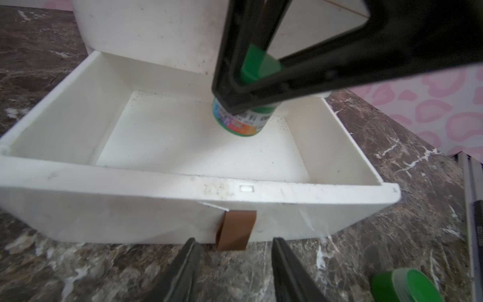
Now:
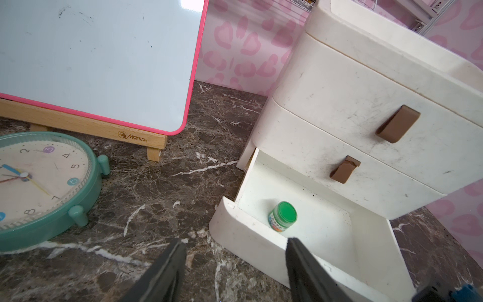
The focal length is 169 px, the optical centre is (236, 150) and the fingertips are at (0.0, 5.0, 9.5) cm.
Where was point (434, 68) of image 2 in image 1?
out of view
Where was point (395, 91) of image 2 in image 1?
out of view
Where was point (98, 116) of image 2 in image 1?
out of view
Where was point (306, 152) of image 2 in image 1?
[176, 19]
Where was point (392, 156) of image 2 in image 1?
out of view
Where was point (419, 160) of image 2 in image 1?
out of view
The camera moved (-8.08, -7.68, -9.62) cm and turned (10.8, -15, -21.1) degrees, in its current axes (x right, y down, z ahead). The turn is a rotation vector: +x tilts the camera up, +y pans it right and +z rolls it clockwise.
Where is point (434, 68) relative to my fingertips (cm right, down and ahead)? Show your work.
Same point in image 1: out of view, so can't triangulate
Depth by eye ≈ 15.8 cm
Right of the camera ≈ 18.6 cm
Down from the camera ≈ -7.2 cm
Offset = (right, down, depth) − fingertips = (18.6, -7.2, 15.8) − (0.0, 5.0, 9.5) = (18.6, -12.2, 6.3) cm
Between the fingers? no
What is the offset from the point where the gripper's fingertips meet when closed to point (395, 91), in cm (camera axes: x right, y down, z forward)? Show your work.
Same point in image 1: out of view, so can't triangulate
Depth by eye ≈ 17.4 cm
Right of the camera ≈ 16.4 cm
Down from the camera ≈ -5.7 cm
Offset = (right, down, depth) − fingertips = (16.4, -5.7, 17.4) − (0.0, 5.0, 9.5) = (16.4, -10.7, 7.9) cm
Between the fingers? no
